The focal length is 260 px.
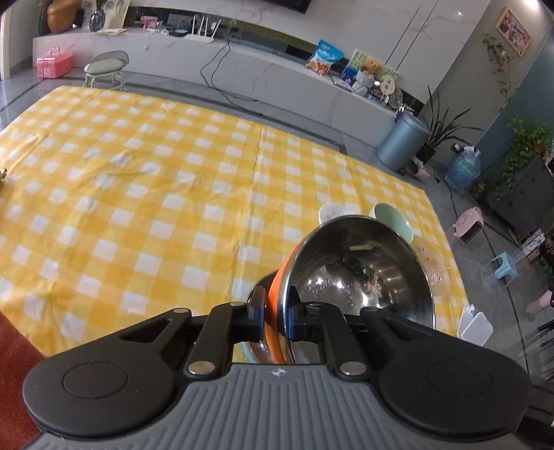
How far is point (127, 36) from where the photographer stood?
1.09 meters

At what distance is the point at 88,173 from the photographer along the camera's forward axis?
311mm

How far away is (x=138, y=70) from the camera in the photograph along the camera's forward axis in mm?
1285

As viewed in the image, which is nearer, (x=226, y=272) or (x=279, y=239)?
(x=226, y=272)

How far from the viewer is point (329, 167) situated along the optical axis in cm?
54.3

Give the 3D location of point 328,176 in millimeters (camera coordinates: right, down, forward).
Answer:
(103, -114, 518)

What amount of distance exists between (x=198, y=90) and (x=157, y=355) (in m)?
1.65

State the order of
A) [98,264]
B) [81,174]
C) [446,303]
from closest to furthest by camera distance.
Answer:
1. [98,264]
2. [81,174]
3. [446,303]

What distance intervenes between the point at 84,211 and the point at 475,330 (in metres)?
0.66

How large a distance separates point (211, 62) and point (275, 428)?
1710 millimetres

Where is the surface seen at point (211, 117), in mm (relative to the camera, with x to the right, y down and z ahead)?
(-145, -249, 510)

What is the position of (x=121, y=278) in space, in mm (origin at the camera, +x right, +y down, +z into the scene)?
(-177, 52, 252)

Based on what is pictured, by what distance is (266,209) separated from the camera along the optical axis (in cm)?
39.8

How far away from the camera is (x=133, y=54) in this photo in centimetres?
120.0

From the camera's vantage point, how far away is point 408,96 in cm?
159.2

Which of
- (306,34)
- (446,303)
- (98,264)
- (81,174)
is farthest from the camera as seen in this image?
(306,34)

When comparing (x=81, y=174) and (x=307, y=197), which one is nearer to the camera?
(x=81, y=174)

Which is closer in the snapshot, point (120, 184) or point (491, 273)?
point (120, 184)

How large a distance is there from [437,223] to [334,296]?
22.91 inches

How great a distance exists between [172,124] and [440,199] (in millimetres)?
1892

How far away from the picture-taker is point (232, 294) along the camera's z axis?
0.29 m

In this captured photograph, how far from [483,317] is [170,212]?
564 mm

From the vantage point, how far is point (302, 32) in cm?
132.5
